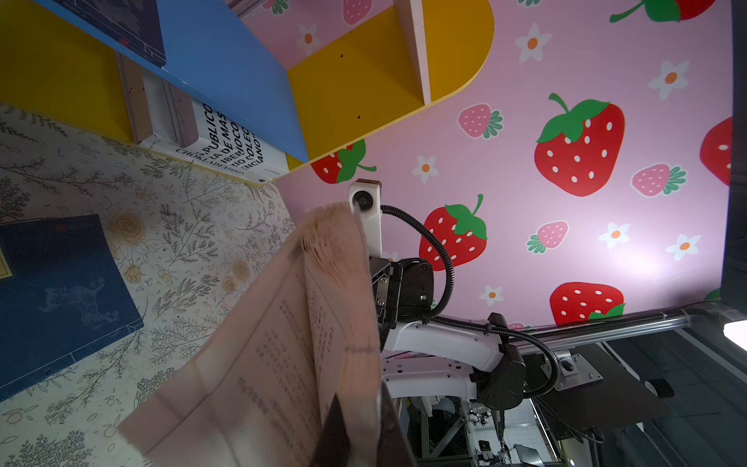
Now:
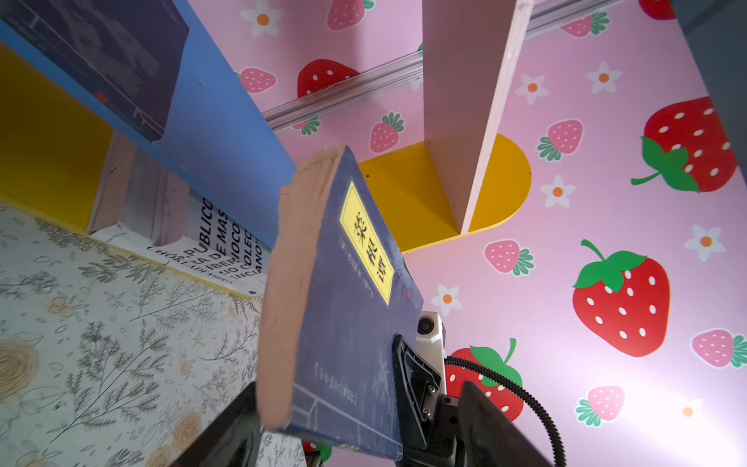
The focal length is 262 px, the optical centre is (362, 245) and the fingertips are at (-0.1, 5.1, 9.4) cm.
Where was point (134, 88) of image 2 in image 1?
[136, 26]
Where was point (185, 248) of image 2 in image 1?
[203, 147]
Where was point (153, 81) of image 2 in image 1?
[144, 15]
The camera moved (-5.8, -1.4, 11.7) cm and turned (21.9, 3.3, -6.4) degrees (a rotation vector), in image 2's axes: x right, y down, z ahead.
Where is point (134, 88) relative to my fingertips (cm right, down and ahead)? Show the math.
Same point in image 1: (136, 26)
Lens distortion: small, but non-square pixels can throw off triangulation
Estimated depth ≈ 17.3 cm
Right of the camera ≈ -15.0 cm
Down from the camera ≈ -9.7 cm
Offset = (right, down, depth) - fingertips = (-15.0, -9.7, 17.3) - (-0.1, 5.1, 9.4) = (-14.9, -14.8, 7.9) cm
Between the fingers? no
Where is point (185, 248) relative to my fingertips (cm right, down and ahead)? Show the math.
Same point in image 1: (203, 147)
Lens distortion: small, but non-square pixels can throw off triangulation
Estimated depth ≈ 27.8 cm
Right of the camera = (x - centre x) * depth / focal length = (185 - 362) * 27.8 / 262 = -18.8 cm
Down from the camera = (y - centre y) * depth / focal length = (248 - 245) * 27.8 / 262 = 0.3 cm
Offset = (right, down, depth) - fingertips = (-18.8, 0.3, 27.8) - (-0.1, 5.1, 9.4) = (-18.7, -4.8, 18.4) cm
Between the fingers? no
